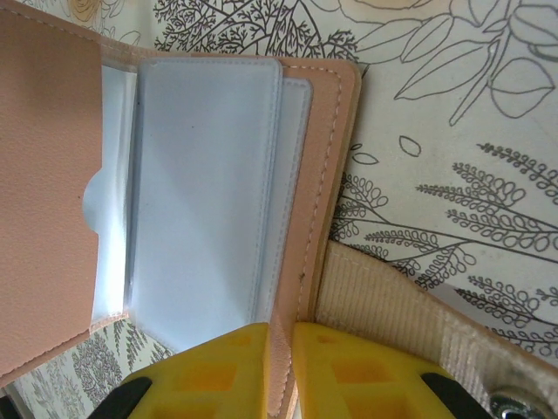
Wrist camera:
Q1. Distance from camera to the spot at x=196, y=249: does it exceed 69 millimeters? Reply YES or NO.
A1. YES

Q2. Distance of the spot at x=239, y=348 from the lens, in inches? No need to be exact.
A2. 3

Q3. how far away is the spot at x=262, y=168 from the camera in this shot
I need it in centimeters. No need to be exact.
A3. 9

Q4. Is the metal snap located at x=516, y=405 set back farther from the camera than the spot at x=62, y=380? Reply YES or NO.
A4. NO

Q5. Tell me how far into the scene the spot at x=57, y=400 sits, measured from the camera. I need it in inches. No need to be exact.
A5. 10

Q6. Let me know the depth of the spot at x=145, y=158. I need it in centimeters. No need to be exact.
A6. 11

